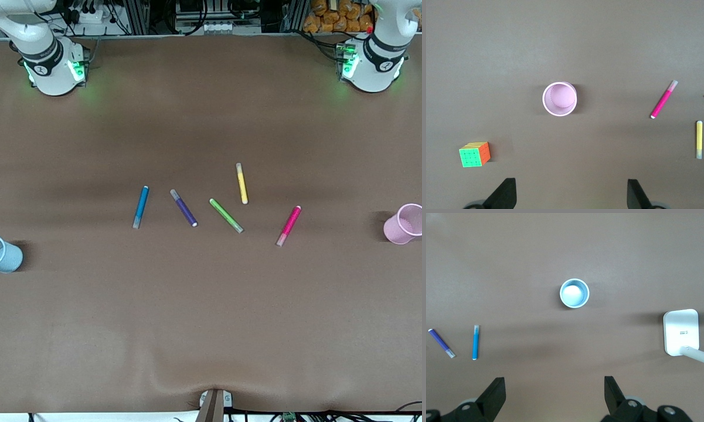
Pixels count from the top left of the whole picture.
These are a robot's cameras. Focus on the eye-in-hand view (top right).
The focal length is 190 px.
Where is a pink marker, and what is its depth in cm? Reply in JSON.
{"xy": [663, 100], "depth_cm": 59.3}
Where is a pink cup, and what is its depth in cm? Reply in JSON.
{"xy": [544, 99], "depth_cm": 49.6}
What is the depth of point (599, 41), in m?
0.556
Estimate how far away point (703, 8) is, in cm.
53.9
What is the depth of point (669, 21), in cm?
54.6
